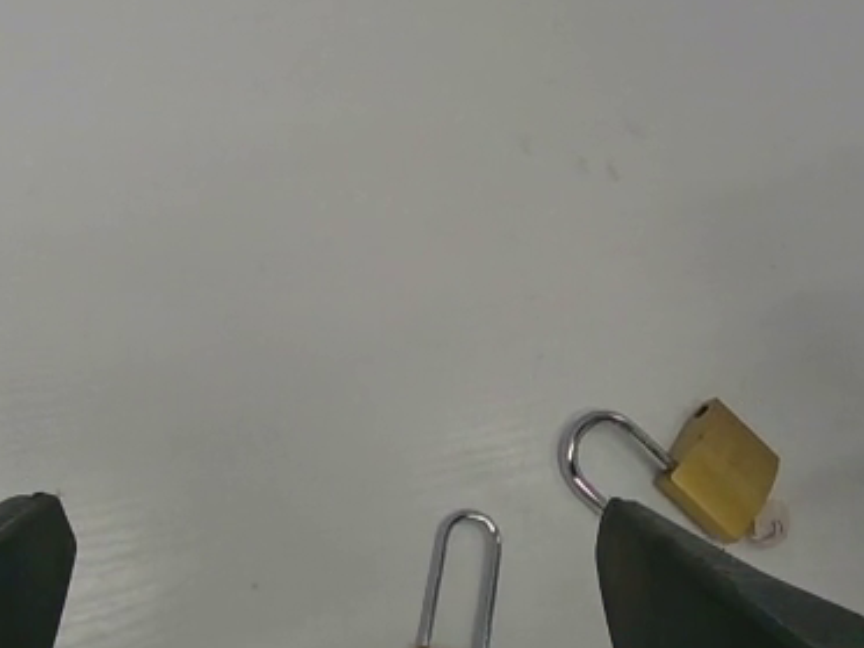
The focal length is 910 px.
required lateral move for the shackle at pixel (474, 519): right
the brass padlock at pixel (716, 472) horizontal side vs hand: right
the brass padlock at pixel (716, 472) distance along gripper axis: 13 cm
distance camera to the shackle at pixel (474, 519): 34 cm
